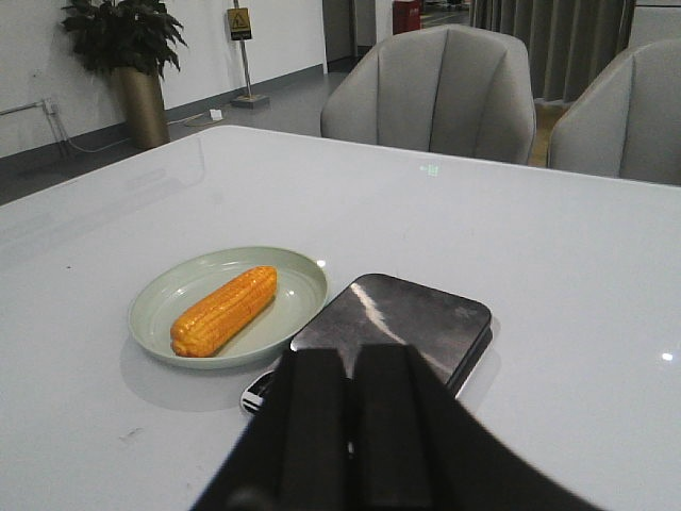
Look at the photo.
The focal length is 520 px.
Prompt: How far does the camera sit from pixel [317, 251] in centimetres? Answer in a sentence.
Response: That's 64.8 cm.

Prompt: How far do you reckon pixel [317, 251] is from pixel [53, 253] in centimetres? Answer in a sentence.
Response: That's roughly 35.1 cm.

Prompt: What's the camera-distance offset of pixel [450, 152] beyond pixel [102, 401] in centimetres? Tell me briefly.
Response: Approximately 75.7 cm.

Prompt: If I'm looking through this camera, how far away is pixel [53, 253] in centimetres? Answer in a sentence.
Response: The depth is 69.3 cm.

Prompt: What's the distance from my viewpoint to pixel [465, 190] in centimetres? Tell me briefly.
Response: Close to 78.5 cm.

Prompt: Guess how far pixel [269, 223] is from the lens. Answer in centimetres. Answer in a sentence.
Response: I'd estimate 73.1 cm.

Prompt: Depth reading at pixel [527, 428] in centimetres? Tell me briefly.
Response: Estimated at 39.1 cm.

